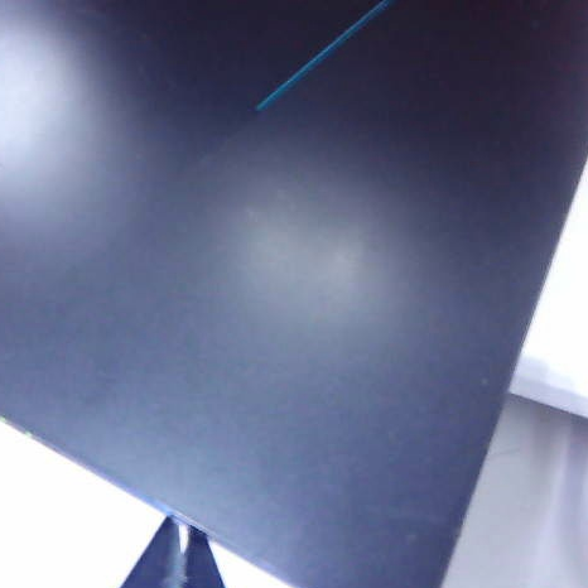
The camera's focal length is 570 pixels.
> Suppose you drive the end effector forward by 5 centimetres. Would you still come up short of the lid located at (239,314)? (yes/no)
No
